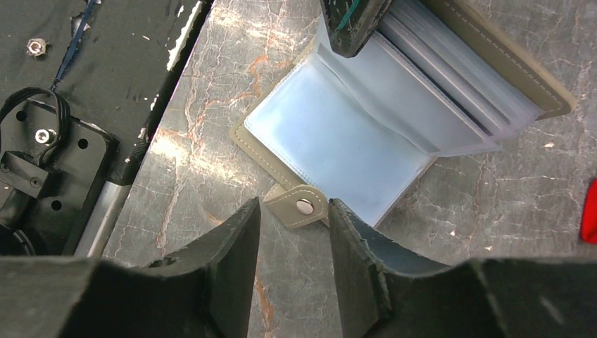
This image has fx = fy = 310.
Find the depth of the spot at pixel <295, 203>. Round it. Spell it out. sixteen centimetres
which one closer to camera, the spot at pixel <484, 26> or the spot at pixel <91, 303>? the spot at pixel <91, 303>
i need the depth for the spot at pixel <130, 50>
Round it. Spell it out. nineteen centimetres
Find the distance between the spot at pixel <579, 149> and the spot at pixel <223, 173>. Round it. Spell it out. twenty-two centimetres
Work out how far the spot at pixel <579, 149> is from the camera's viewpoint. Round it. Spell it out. eighteen centimetres
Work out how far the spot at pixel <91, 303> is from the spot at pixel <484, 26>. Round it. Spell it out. thirteen centimetres
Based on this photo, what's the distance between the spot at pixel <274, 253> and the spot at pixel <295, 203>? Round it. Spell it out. four centimetres
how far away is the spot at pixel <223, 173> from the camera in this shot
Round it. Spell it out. nineteen centimetres
